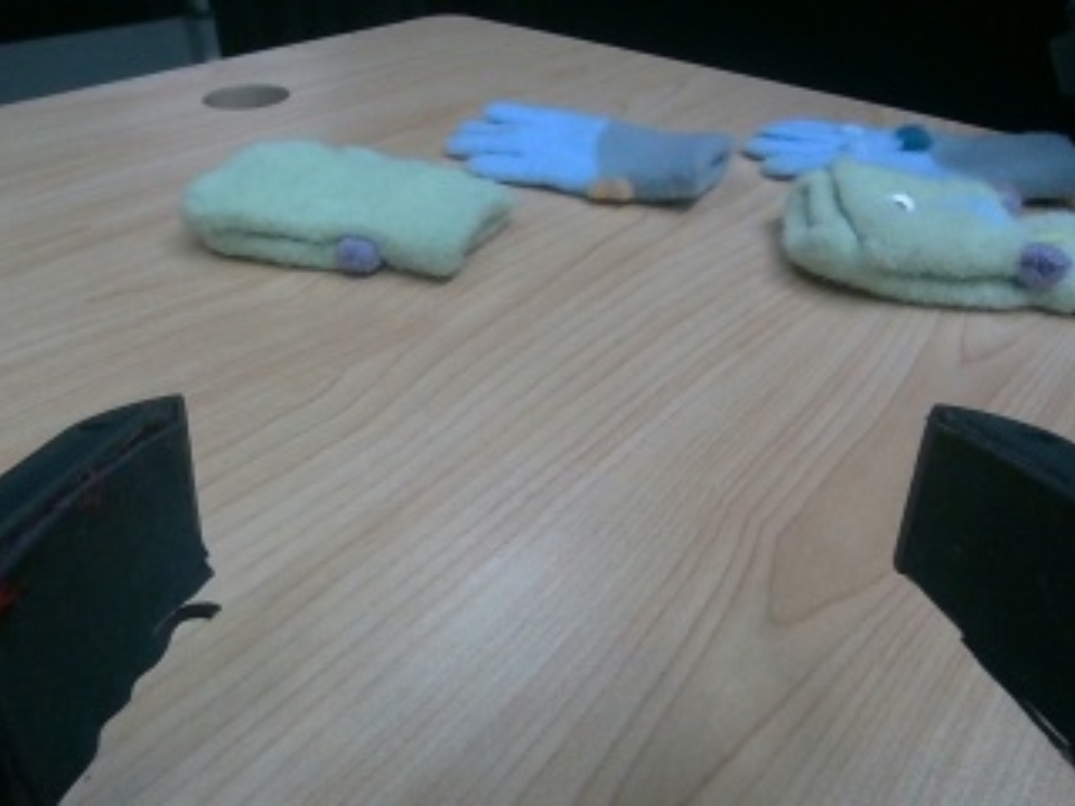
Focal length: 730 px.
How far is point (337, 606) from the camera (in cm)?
15.1
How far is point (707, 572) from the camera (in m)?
0.158
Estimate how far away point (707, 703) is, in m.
0.135
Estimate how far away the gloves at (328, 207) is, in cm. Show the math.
Real span ≈ 11.3 cm
Opposite edges: (191, 189), (497, 230)
Apparent span = sqrt((497 - 191)^2 + (230 - 189)^2) = 309 px
Depth = focal length * real span / apparent span = 730 * 11.3 / 309 = 26.7 cm
